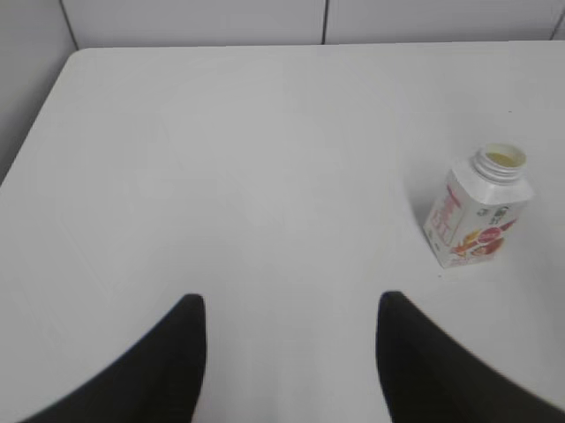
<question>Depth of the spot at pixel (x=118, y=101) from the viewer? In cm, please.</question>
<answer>approx. 57.9 centimetres</answer>
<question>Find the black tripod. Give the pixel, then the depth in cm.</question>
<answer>not in frame</answer>
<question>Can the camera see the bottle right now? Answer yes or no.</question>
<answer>yes</answer>
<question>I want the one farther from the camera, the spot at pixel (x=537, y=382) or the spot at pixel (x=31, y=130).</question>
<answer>the spot at pixel (x=31, y=130)</answer>
